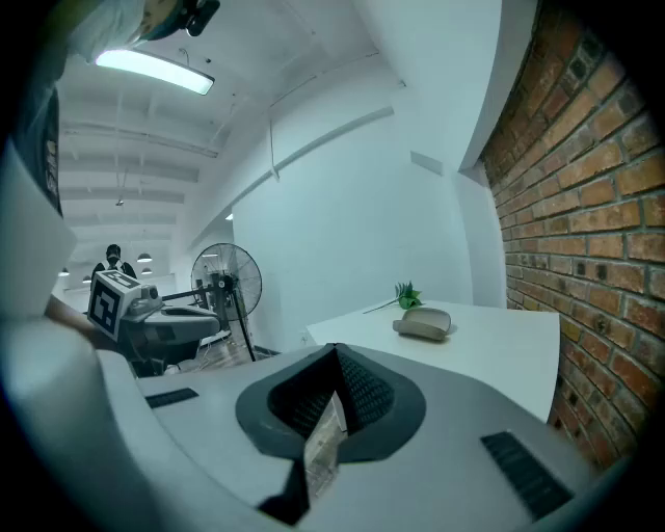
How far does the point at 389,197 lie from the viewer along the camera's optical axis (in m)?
1.01

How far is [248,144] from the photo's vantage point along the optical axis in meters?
1.77

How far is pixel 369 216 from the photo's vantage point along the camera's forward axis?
109.5cm

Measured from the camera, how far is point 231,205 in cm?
209.7

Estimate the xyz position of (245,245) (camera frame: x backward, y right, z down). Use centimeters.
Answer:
(-195.0, -119.2, -27.7)

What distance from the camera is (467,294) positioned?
2.451 ft

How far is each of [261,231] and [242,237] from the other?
1.548 feet

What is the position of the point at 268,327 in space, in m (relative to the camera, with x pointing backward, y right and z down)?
(-1.831, -0.828, 0.783)

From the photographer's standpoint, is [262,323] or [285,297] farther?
[262,323]

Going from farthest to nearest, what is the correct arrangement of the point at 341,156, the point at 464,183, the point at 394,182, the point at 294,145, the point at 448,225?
the point at 294,145 → the point at 341,156 → the point at 394,182 → the point at 448,225 → the point at 464,183

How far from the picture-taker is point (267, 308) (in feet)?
5.86

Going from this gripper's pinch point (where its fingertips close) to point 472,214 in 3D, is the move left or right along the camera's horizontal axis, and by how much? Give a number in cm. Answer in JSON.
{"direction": "right", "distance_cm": 74.4}

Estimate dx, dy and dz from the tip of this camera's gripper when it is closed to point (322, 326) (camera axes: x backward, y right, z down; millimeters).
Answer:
(-590, -45, 227)

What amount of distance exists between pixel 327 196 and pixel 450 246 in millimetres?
994

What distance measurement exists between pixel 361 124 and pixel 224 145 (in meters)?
2.84

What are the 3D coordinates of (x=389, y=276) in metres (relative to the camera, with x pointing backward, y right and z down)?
(-1.058, 0.386, 0.075)

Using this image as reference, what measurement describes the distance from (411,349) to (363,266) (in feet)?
2.64

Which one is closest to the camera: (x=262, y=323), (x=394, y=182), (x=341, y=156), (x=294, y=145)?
(x=394, y=182)

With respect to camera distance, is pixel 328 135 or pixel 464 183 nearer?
pixel 464 183

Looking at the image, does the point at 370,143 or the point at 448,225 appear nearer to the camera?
the point at 448,225

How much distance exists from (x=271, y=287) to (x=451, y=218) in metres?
1.78

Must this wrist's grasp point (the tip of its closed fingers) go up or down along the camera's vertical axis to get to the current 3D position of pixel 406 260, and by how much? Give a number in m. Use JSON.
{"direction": "up", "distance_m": 0.092}

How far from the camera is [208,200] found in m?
2.55

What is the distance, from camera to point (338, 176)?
1.19m

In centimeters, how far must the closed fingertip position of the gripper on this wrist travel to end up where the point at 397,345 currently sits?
40.9

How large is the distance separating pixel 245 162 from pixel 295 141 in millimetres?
993

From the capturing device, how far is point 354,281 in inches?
47.00
